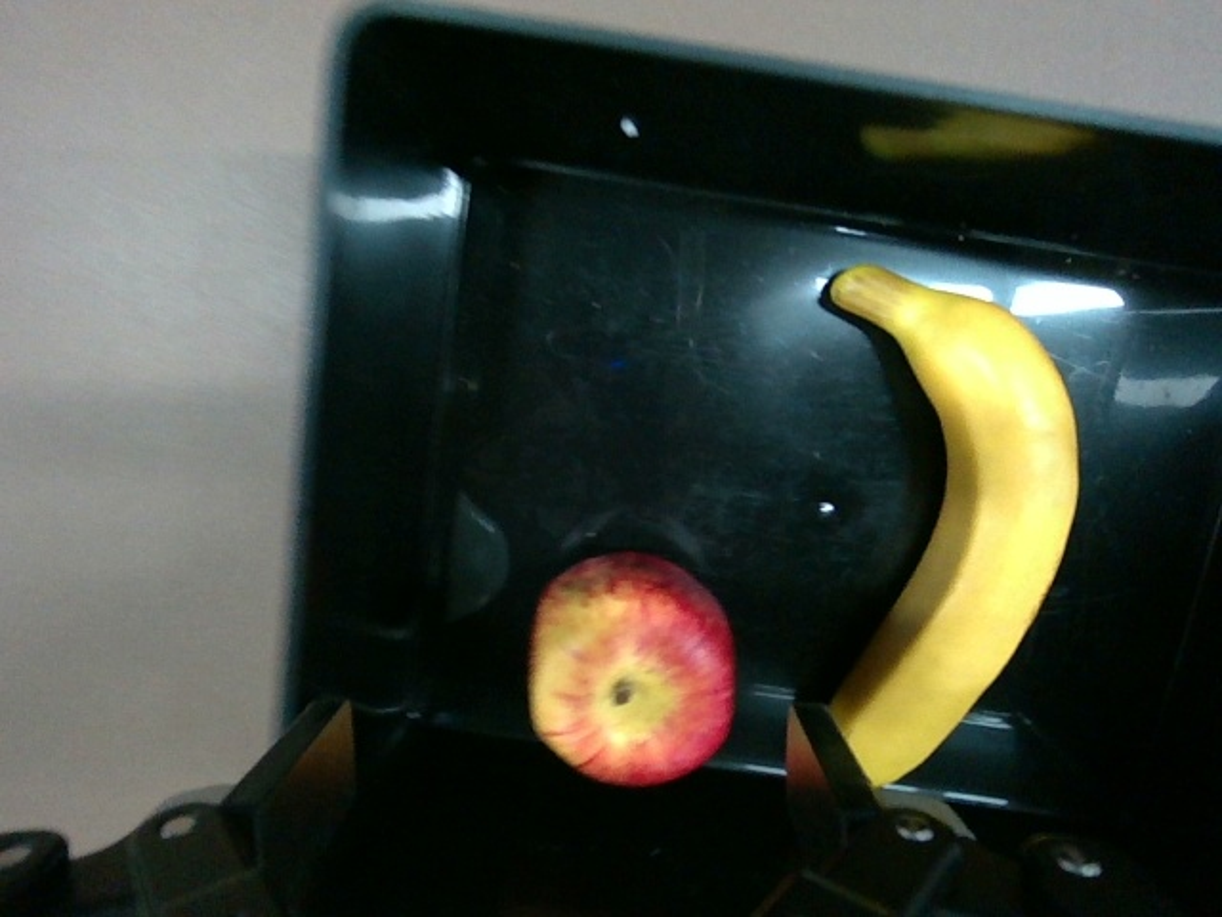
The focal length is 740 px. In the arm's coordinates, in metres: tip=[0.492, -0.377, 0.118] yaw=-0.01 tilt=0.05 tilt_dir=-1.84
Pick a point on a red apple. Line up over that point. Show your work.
Red apple: pixel (631, 667)
Where the gripper would land: (585, 647)
Error right in the image ≈ 0.013 m
Error up in the image ≈ -0.007 m
Image right, in the arm's axes = (cos(yaw), sin(yaw)) = (cos(-0.01), sin(-0.01)) = (1.000, -0.010)
Image up, in the arm's axes = (-sin(yaw), cos(yaw)) = (0.010, 1.000)
Move = error right · image right + error up · image up = 0.013 · (1.000, -0.010) + (-0.007) · (0.010, 1.000) = (0.013, -0.007) m
Goal = tip + move = (0.492, -0.377) + (0.013, -0.007) = (0.505, -0.384) m
Length of the move = √(0.013² + (-0.007)²) = 0.015 m
Already lined up (within 0.02 m)? 0.015 < 0.02, so yes
